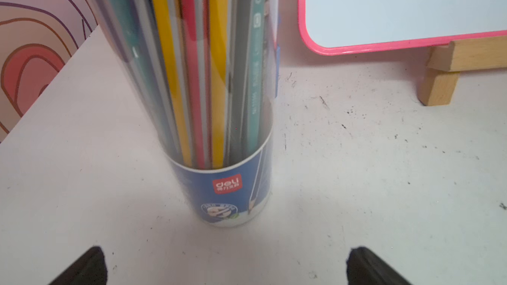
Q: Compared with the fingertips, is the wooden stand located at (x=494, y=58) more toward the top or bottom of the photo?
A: top
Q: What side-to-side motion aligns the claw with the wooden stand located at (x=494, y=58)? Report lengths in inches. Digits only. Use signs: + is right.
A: 7.3
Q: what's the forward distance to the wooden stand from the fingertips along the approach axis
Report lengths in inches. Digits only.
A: 4.3
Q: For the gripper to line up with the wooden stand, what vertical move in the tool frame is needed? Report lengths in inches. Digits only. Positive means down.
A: -1.7
